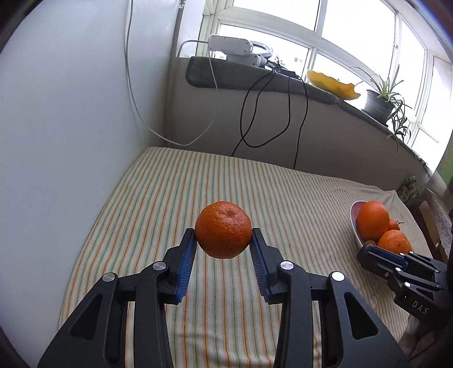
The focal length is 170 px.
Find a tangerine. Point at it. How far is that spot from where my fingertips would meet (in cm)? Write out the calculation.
Where the fingertips would meet: pixel (222, 233), depth: about 13.1 cm
Tangerine: pixel (222, 225), depth: about 10.1 cm
Ahead = object depth - fingertip depth = 10.1 - 13.1 = -3.0 cm
Right of the fingertips: about 0.0 cm
Down from the fingertips: about -1.3 cm
Straight-line distance = sqrt(ahead^2 + right^2 + down^2) = sqrt((-3.0)^2 + 0.0^2 + (-1.3)^2) = 3.3 cm
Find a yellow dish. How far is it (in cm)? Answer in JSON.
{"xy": [343, 91], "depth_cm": 36.5}
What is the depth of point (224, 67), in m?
0.353
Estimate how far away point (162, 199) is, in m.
0.234
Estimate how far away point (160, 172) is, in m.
0.277
